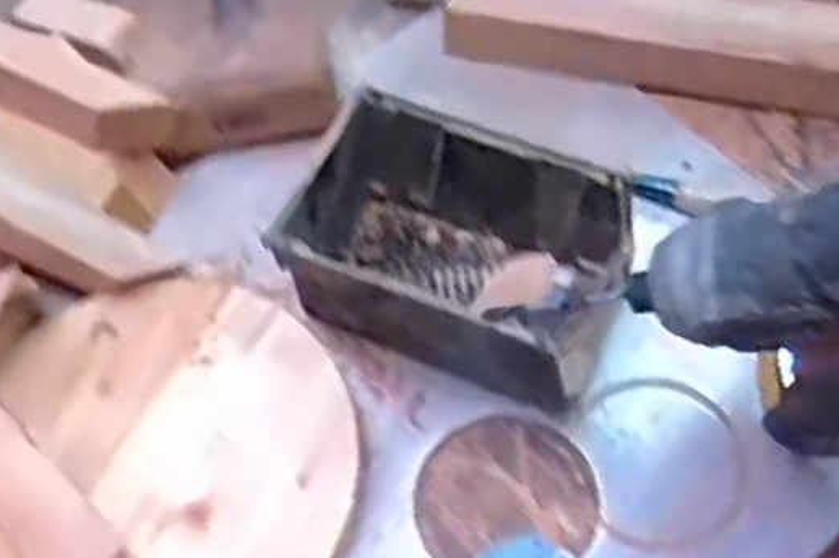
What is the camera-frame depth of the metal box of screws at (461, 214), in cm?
66.1
